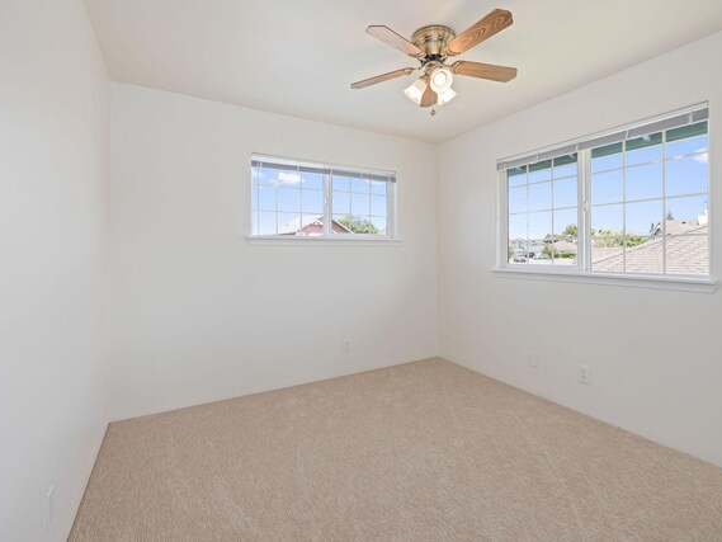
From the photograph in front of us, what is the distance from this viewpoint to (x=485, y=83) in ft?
8.49

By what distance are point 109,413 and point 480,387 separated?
9.35 ft

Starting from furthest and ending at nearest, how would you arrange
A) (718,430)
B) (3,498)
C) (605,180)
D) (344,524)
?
(605,180) > (718,430) > (344,524) > (3,498)

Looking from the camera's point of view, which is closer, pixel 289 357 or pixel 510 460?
pixel 510 460

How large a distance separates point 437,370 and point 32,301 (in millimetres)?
3227

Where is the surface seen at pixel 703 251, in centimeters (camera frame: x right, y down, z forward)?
(206, -11, 216)

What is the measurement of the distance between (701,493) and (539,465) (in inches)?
29.0

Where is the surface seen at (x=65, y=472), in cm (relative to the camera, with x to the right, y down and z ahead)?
(-122, 83, 159)

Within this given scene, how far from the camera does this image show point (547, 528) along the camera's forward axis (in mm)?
1592

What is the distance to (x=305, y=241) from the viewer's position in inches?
134

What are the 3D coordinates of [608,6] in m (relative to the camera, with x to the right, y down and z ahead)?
(1.23, -1.31, 1.81)

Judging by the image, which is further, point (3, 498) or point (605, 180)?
point (605, 180)

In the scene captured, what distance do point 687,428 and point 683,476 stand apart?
35 cm

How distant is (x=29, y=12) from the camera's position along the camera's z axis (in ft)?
4.06

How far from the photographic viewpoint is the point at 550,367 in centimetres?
295

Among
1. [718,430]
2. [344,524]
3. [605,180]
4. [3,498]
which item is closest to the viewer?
[3,498]

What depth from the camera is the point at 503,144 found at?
10.9 feet

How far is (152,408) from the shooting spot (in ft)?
9.30

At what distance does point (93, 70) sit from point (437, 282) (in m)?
3.34

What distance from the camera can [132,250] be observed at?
2759 mm

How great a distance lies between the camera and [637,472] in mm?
1968

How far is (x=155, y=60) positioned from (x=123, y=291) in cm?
156

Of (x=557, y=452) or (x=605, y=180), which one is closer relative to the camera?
(x=557, y=452)
